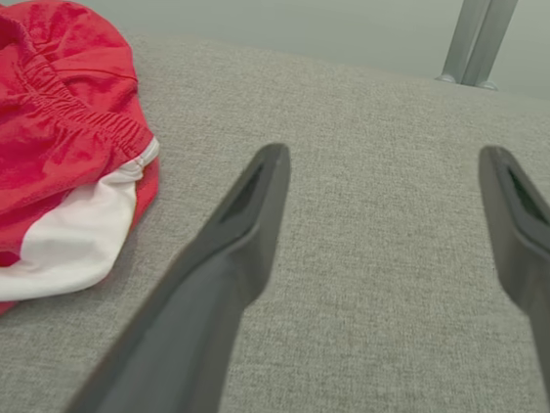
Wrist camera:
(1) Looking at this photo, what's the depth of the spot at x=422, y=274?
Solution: 0.231 m
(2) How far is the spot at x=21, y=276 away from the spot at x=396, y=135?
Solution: 0.221 m
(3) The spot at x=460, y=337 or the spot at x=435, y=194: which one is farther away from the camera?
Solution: the spot at x=435, y=194
